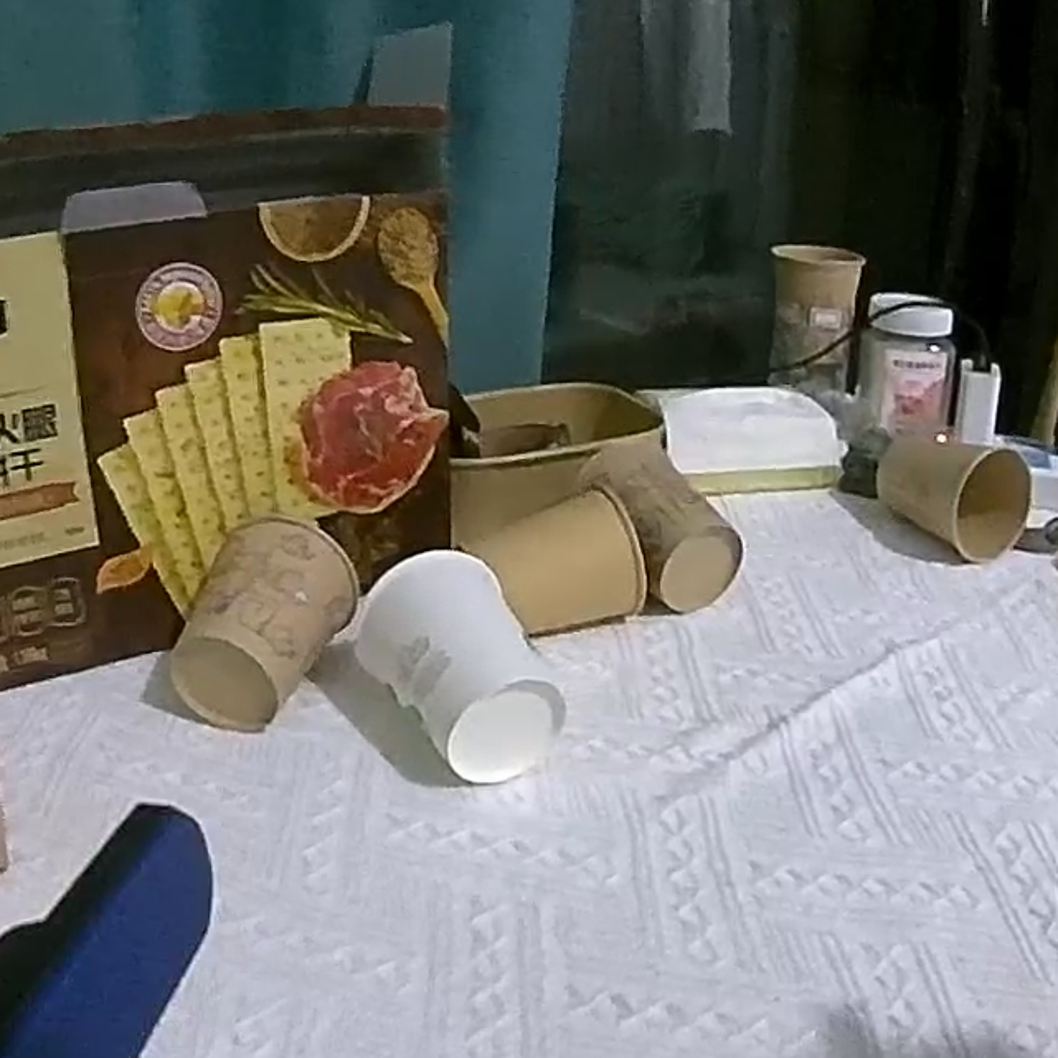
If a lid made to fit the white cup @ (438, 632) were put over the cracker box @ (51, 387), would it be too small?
yes

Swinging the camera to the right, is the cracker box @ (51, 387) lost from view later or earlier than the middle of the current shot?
earlier

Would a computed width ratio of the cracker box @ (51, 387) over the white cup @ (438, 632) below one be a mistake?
yes

